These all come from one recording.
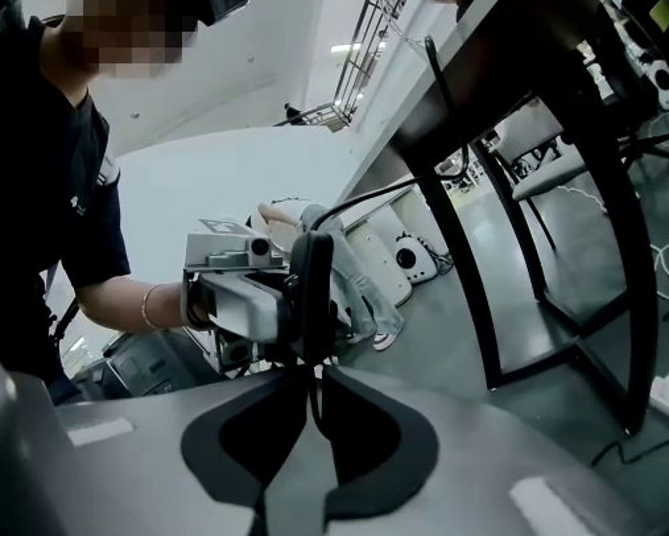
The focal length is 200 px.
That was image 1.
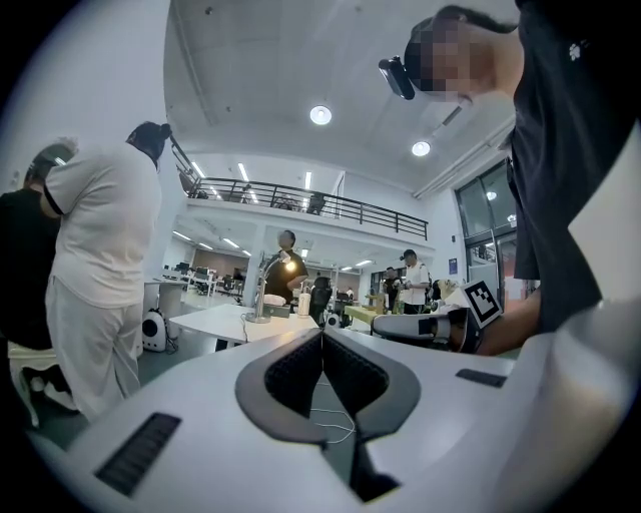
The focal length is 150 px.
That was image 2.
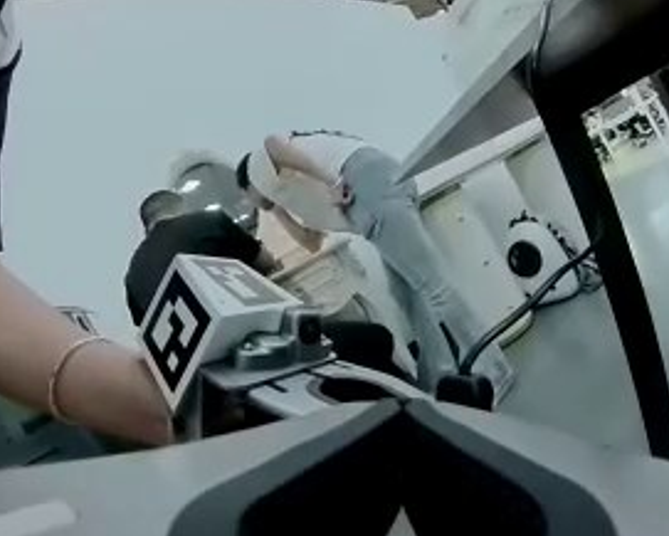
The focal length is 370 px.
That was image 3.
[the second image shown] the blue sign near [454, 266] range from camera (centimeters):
343.5
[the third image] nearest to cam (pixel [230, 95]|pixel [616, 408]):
pixel [616, 408]
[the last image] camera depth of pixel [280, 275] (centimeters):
153.1
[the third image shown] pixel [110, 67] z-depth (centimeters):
191.9
